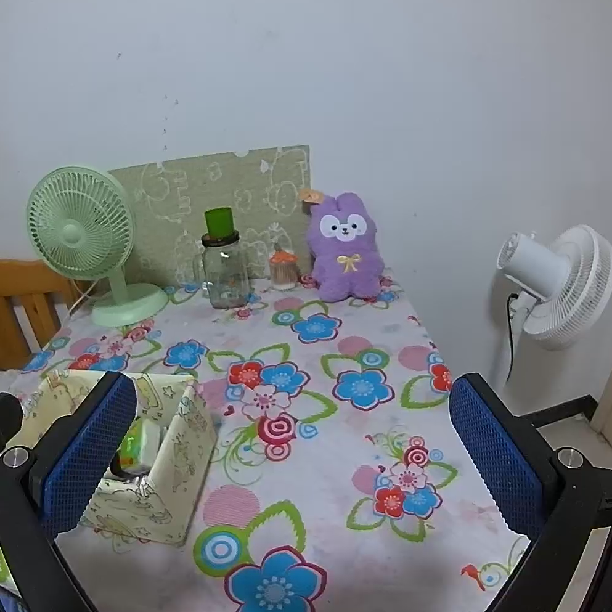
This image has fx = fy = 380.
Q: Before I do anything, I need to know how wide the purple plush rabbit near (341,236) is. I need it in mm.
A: 123
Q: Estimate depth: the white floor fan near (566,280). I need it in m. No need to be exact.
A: 0.64
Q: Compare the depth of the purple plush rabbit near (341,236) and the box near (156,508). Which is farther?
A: purple plush rabbit
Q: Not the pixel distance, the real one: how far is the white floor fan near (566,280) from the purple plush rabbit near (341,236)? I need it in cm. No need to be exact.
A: 50
